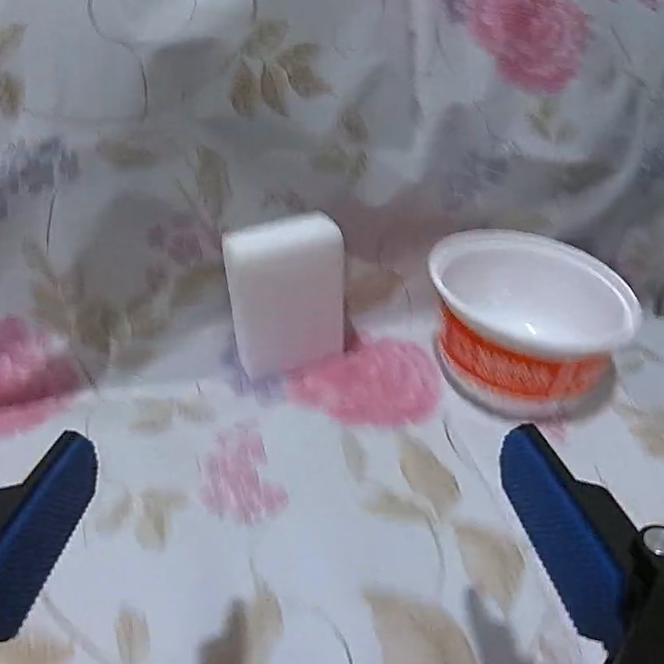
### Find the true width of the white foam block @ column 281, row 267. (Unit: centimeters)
Approx. 7.4 cm

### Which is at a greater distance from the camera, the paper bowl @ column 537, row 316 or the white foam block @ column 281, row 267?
The paper bowl

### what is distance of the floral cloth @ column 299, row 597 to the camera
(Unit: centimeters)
Approx. 20.2 cm

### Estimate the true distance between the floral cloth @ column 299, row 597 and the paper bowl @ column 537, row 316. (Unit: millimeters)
Approx. 271 mm

